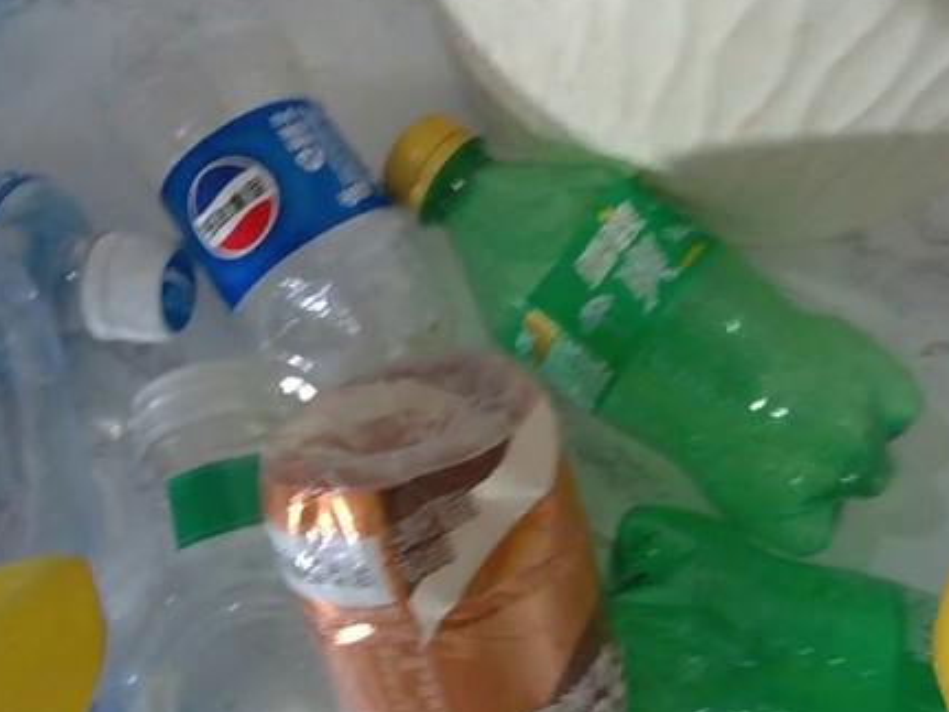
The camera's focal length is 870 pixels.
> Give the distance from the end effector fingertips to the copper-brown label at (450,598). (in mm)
69mm
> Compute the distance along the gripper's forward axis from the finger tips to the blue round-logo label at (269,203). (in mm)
152mm
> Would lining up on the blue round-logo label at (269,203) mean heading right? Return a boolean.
False
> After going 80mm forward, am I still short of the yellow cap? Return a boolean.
True
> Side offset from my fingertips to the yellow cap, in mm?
Left: 27mm
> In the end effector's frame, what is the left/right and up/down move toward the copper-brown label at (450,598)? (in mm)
Left: 13mm and down: 48mm
